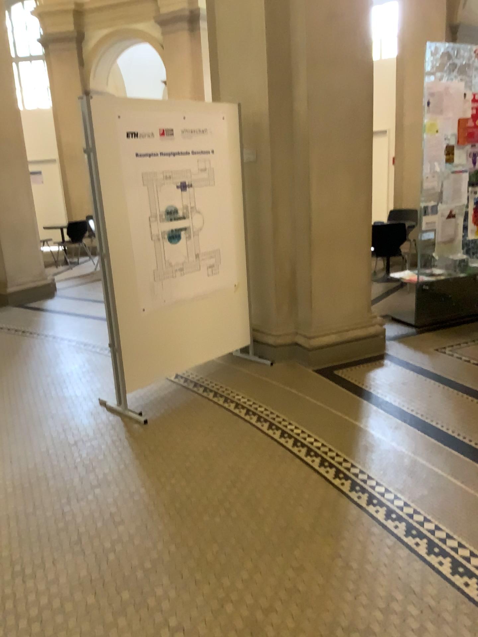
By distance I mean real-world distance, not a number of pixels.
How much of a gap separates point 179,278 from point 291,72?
1654 mm

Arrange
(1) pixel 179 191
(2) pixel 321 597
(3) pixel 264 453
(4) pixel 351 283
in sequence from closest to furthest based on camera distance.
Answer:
(2) pixel 321 597 < (3) pixel 264 453 < (1) pixel 179 191 < (4) pixel 351 283

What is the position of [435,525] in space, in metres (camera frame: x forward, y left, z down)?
(2.23, -0.82, 0.87)

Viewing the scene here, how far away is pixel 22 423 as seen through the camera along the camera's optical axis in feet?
11.3

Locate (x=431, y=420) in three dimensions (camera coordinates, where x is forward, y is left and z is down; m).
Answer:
(3.14, -1.12, 0.61)

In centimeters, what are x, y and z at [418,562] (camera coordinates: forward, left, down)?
(204, -68, 94)

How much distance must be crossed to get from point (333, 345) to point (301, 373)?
0.39 meters

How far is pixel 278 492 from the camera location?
8.30ft

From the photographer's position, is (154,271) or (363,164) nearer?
(154,271)

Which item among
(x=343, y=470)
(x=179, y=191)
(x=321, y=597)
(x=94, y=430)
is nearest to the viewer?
(x=321, y=597)

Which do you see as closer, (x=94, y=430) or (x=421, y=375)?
(x=94, y=430)

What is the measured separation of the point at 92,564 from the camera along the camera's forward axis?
6.98ft

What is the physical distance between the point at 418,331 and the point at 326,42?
2517 mm

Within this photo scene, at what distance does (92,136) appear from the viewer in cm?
305

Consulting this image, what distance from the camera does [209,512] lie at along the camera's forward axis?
95.0 inches

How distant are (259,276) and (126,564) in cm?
253

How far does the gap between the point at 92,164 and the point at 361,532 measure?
242 centimetres

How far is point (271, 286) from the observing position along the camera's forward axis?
4156 millimetres

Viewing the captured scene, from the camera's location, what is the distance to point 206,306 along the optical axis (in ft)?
12.8

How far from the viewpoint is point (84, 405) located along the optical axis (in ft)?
11.9

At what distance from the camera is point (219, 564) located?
2.09m

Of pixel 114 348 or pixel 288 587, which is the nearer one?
pixel 288 587

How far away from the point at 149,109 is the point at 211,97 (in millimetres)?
1329
